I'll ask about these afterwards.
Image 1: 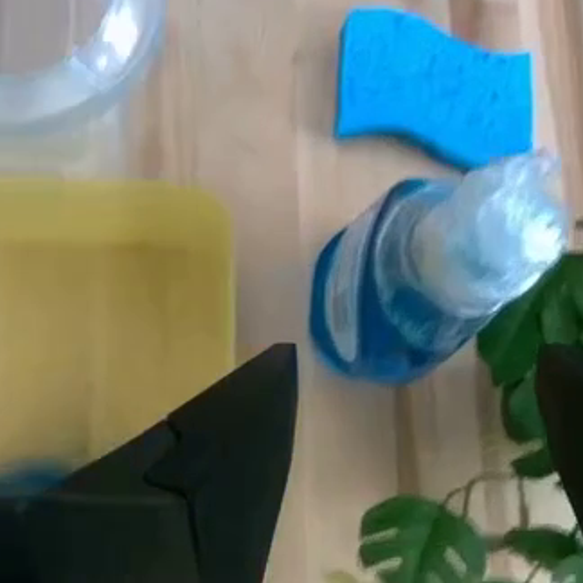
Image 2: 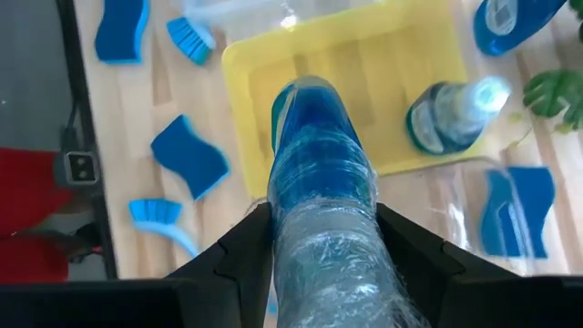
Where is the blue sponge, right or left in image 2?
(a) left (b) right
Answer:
(a) left
